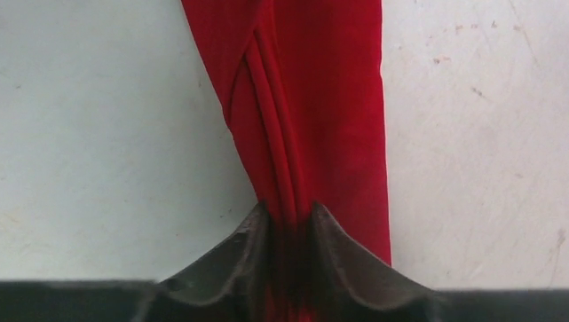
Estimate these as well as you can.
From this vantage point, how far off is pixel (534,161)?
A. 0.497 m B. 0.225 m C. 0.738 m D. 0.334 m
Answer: B
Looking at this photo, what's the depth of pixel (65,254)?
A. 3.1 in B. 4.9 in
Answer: B
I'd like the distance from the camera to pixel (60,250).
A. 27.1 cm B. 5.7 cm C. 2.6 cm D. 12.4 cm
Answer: D
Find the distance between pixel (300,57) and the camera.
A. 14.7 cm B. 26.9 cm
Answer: A
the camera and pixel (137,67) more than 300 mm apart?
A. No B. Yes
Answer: A
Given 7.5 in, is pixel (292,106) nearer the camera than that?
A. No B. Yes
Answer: B
